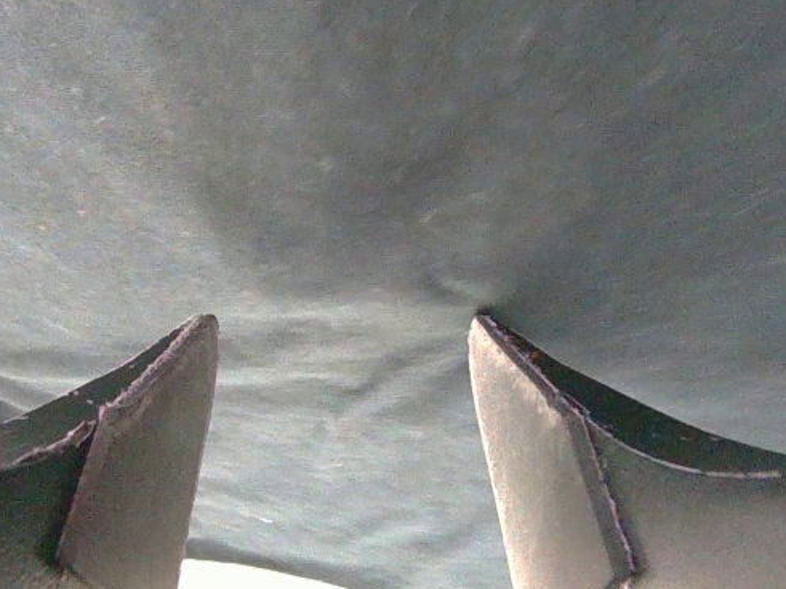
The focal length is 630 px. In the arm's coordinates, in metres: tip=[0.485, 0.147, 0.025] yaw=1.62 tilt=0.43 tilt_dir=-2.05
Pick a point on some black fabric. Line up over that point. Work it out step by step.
Black fabric: at (333, 103)
Going straight down, the gripper lands at: (359, 296)
Error right in the picture ≈ -0.004 m
Error up in the picture ≈ 0.052 m
Picture right, in the arm's axes = (cos(yaw), sin(yaw)) = (cos(1.62), sin(1.62)) = (-0.049, 0.999)
Picture up, in the arm's axes = (-sin(yaw), cos(yaw)) = (-0.999, -0.049)
Move = error right × picture right + error up × picture up = -0.004 × (-0.049, 0.999) + 0.052 × (-0.999, -0.049) = (-0.052, -0.007) m
Target = tip + move = (0.485, 0.147) + (-0.052, -0.007) = (0.433, 0.140) m
Distance to move = √((-0.052)² + (-0.007)²) = 0.052 m
Lined up before the move (within 0.02 m)? 0.052 ≥ 0.02, so no
